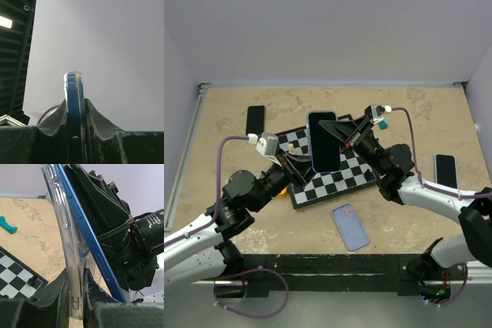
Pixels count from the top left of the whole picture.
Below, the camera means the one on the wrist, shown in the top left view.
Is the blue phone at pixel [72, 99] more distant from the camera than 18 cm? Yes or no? no
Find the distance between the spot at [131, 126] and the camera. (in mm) 726 mm
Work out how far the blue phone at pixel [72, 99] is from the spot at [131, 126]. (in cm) 70.0 cm
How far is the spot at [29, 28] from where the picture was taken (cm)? 275.4 cm
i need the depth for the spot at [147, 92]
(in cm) 66.9 cm
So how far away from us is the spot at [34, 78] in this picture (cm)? 92.7 cm
